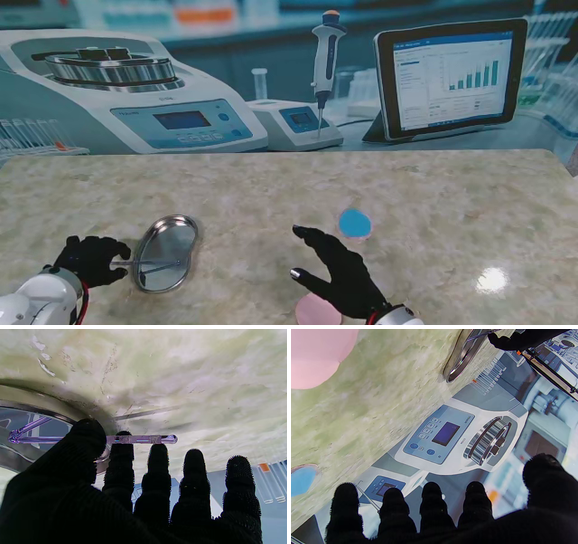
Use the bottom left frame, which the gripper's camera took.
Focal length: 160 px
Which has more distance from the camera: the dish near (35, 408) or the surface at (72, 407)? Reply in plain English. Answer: the surface at (72, 407)
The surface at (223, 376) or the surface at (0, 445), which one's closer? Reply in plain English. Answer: The surface at (223, 376) is closest.
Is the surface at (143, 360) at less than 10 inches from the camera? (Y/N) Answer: Y
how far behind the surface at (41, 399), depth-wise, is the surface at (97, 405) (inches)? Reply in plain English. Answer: 1.0 inches farther.
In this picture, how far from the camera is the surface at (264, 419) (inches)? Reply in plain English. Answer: Its depth is about 7.7 inches.
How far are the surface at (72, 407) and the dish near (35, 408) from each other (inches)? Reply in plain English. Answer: Best guess: 1.1 inches.
